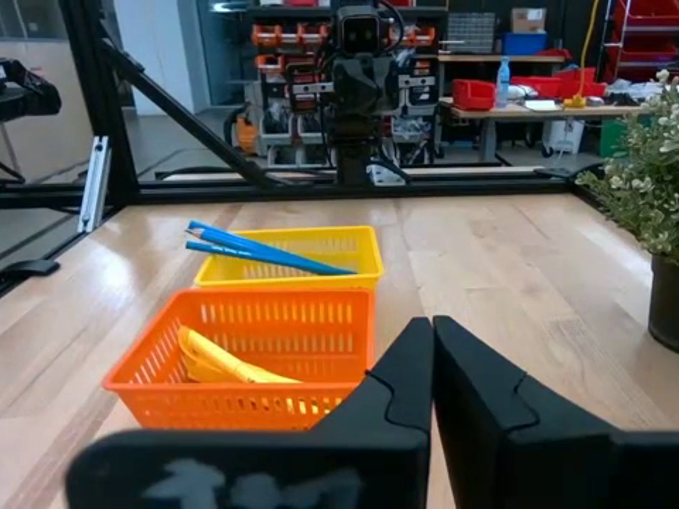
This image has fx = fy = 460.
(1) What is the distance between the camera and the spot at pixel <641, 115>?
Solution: I'd say 33.6 centimeters.
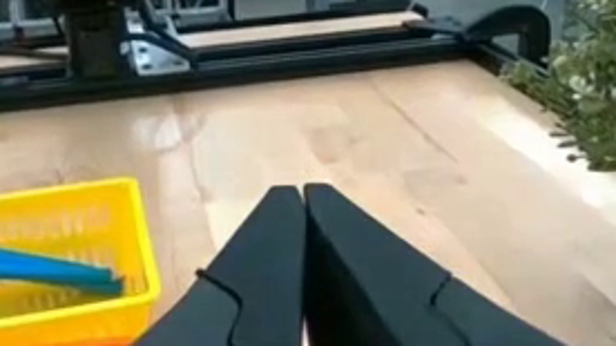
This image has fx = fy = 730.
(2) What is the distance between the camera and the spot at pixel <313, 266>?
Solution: I'd say 8.6 centimeters.
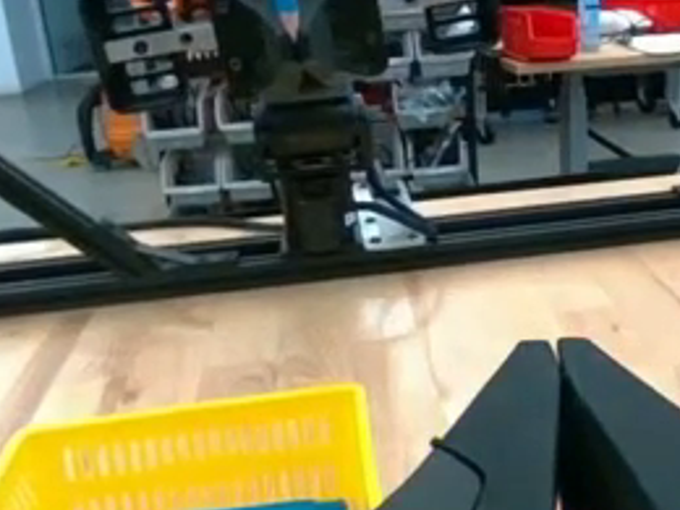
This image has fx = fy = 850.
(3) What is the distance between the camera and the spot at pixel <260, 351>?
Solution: I'd say 57.2 centimeters.
